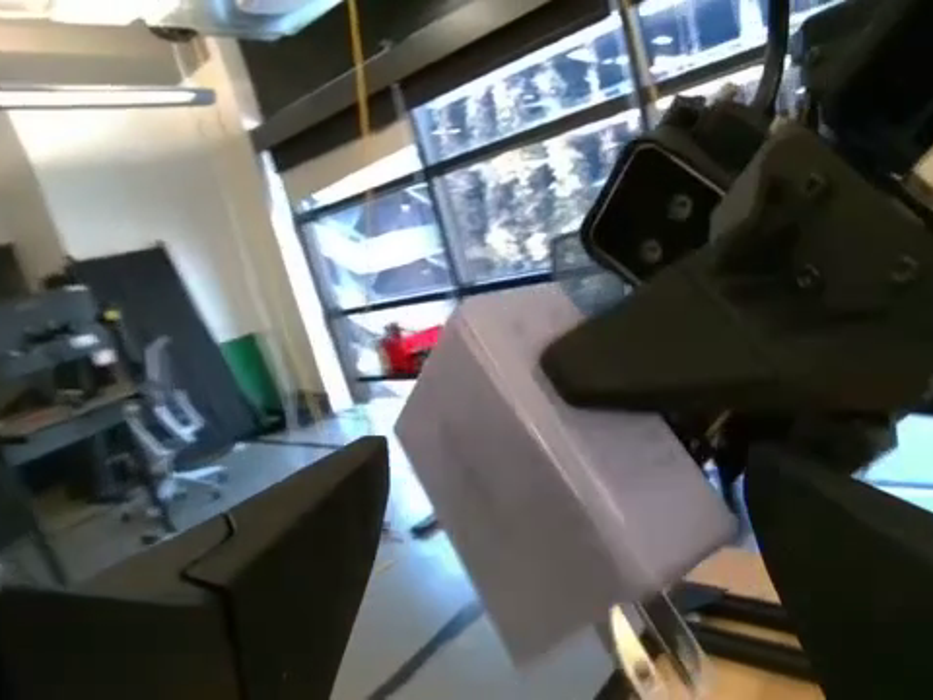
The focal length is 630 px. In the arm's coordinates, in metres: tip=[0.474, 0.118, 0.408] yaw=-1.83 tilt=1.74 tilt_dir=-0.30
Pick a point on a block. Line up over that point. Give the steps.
Block: at (539, 467)
Spot straight below the gripper: (563, 466)
Gap right in the image ≈ -0.005 m
Gap up in the image ≈ -0.010 m
Image right, in the arm's axes = (cos(yaw), sin(yaw)) = (cos(-1.83), sin(-1.83)) = (-0.256, -0.967)
Image up, in the arm's axes = (-sin(yaw), cos(yaw)) = (0.967, -0.256)
Move = gap right × image right + gap up × image up = -0.005 × (-0.256, -0.967) + (-0.010) × (0.967, -0.256) = (-0.008, 0.007) m
Goal = tip + move = (0.474, 0.118) + (-0.008, 0.007) = (0.466, 0.125) m
Distance to move = √((-0.008)² + 0.007²) = 0.011 m
Lined up before the move (within 0.02 m)? 0.011 < 0.02, so yes
